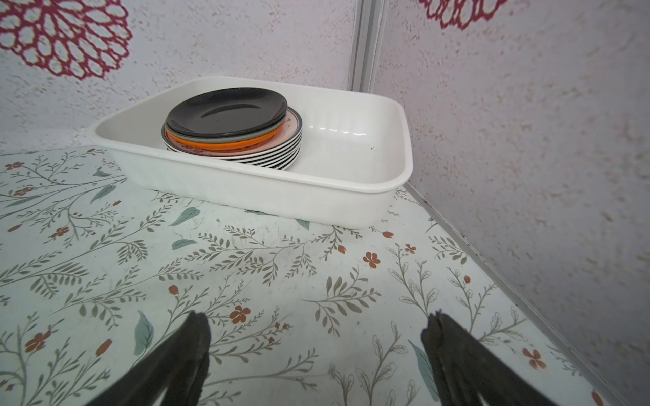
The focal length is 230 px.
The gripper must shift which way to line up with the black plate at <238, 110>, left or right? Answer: The answer is left.
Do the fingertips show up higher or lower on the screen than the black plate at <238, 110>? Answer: In the photo, the fingertips appear lower than the black plate at <238, 110>.
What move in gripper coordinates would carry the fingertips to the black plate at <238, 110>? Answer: Move 11.5 centimeters left, 4.6 centimeters up and 27.5 centimeters forward.
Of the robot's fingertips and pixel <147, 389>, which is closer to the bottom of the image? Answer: Pixel <147, 389> is closer to the bottom edge than the robot's fingertips.
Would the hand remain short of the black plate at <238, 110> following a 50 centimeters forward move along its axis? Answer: no
